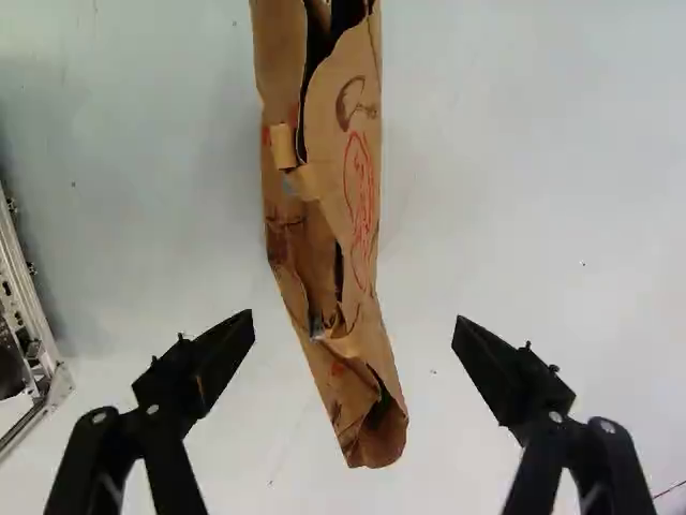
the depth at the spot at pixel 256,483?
The spot at pixel 256,483 lies at roughly 690 millimetres from the camera.
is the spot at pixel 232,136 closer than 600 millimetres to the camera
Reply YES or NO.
YES.
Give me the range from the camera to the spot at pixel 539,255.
The distance from the camera to the spot at pixel 539,255 is 616 millimetres.
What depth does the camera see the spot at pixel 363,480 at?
The z-distance from the camera to the spot at pixel 363,480 is 773 millimetres.
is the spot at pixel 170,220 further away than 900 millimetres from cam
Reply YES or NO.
NO.
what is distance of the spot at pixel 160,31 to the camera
From where the picture was taken, the spot at pixel 160,31 is about 351 millimetres away.
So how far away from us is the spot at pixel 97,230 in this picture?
The depth of the spot at pixel 97,230 is 419 millimetres.
